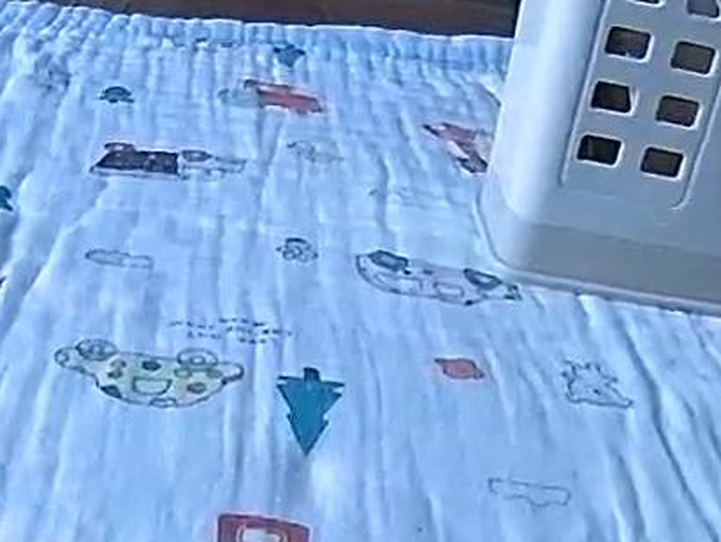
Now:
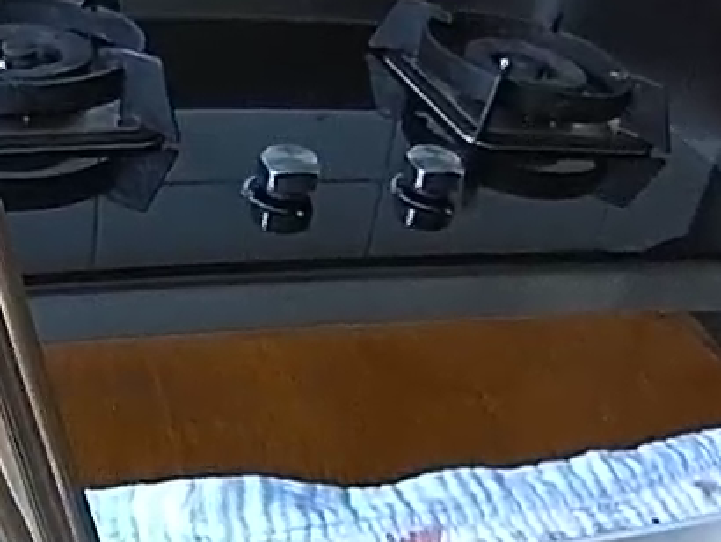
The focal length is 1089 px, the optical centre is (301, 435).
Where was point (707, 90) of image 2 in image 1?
out of view
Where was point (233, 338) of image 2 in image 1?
hidden
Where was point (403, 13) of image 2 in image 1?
out of view
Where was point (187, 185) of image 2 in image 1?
out of view
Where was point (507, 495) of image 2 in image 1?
out of view
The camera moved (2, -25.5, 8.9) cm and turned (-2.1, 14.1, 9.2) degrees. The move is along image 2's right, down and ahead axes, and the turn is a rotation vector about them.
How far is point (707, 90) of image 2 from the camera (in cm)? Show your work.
In image 1: out of view, so can't triangulate
Estimated depth: about 108.7 cm
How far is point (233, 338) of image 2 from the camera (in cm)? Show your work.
In image 1: hidden, so can't triangulate
Estimated depth: about 57.5 cm
